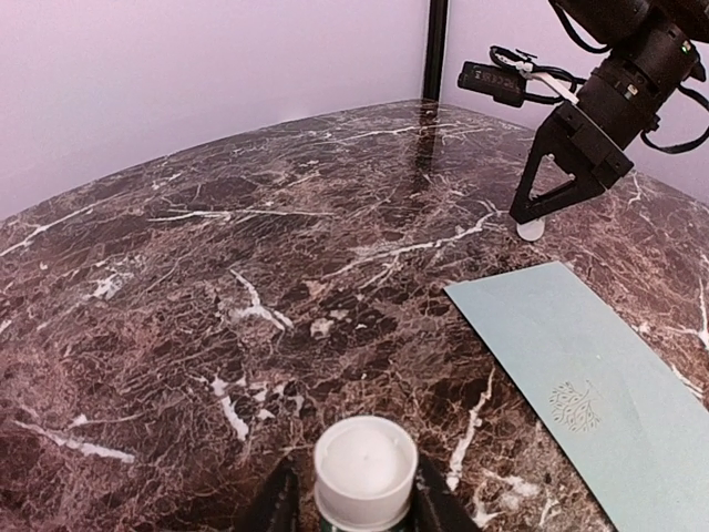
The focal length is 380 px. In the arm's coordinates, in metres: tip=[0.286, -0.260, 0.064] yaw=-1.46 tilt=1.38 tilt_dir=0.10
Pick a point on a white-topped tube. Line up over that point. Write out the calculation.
White-topped tube: pixel (366, 471)
Where the gripper would land: (354, 469)
Error right in the image ≈ 0.002 m
Error up in the image ≈ -0.011 m
Image right, in the arm's axes = (cos(yaw), sin(yaw)) = (cos(-1.46), sin(-1.46)) = (0.111, -0.994)
Image up, in the arm's axes = (-sin(yaw), cos(yaw)) = (0.994, 0.111)
Move = error right * image right + error up * image up = 0.002 * (0.111, -0.994) + (-0.011) * (0.994, 0.111) = (-0.011, -0.003) m
New position = tip + move = (0.286, -0.260) + (-0.011, -0.003) = (0.275, -0.263) m
Distance to move = sqrt((-0.011)^2 + (-0.003)^2) = 0.011 m
Lined up before moving (within 0.02 m)? 0.011 < 0.02, so yes
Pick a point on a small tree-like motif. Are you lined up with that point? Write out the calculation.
Small tree-like motif: pixel (575, 405)
Where the gripper would land: (354, 469)
Error right in the image ≈ 0.119 m
Error up in the image ≈ 0.049 m
Image right, in the arm's axes = (cos(yaw), sin(yaw)) = (cos(-1.46), sin(-1.46)) = (0.111, -0.994)
Image up, in the arm's axes = (-sin(yaw), cos(yaw)) = (0.994, 0.111)
Move = error right * image right + error up * image up = 0.119 * (0.111, -0.994) + 0.049 * (0.994, 0.111) = (0.062, -0.113) m
New position = tip + move = (0.286, -0.260) + (0.062, -0.113) = (0.348, -0.373) m
Distance to move = sqrt(0.062^2 + (-0.113)^2) = 0.129 m
Lined up (within 0.02 m)? 0.129 >= 0.02, so no
